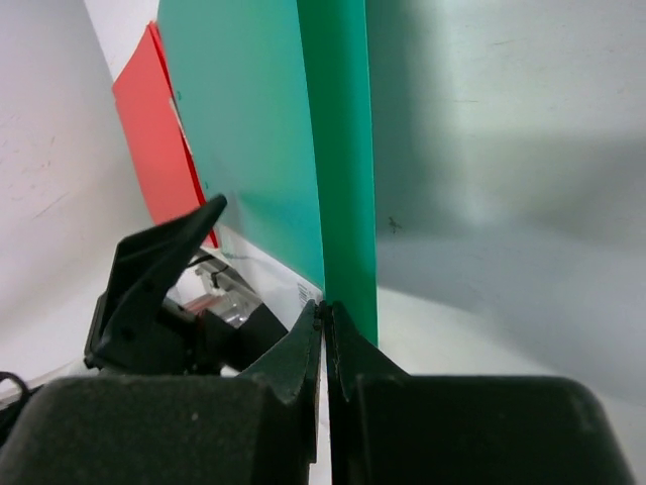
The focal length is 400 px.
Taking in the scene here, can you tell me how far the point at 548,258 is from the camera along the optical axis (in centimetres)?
15.9

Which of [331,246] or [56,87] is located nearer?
[331,246]

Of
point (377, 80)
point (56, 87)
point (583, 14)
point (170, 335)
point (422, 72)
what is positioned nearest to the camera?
point (583, 14)

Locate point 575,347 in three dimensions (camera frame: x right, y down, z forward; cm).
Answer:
(10.4, 4.3, 16.4)

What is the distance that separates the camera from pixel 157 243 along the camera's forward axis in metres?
0.262

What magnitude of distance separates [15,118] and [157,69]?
0.390 meters

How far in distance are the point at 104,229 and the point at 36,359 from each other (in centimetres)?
26.3

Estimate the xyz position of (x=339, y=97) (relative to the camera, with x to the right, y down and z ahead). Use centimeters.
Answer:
(0.4, -4.6, 12.3)

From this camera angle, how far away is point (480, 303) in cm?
19.6

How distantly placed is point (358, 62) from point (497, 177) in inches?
3.10

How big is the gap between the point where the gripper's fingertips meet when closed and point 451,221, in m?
0.082

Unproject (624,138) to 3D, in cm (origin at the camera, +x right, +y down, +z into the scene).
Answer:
(9.3, -3.3, 12.4)

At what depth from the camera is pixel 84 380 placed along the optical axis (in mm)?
34

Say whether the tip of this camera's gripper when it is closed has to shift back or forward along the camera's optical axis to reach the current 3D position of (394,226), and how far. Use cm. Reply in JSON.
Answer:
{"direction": "forward", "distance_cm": 7.6}

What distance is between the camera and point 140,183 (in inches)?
27.22

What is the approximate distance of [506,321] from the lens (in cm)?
18.8

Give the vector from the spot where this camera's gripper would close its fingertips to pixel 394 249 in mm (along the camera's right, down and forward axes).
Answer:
(41, -21, 84)

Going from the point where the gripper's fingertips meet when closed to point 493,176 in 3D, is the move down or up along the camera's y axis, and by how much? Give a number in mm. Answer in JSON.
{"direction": "up", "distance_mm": 52}

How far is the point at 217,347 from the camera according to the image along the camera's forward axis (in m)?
0.292

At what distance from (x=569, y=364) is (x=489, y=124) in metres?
0.108

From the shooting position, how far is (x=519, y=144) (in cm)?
15.0

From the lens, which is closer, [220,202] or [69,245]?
[220,202]

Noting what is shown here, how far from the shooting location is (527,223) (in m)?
0.160

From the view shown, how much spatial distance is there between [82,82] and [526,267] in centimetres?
76.1

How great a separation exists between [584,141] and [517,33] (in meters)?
0.044

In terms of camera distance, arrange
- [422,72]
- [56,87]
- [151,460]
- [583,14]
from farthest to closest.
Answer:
[56,87] → [422,72] → [583,14] → [151,460]
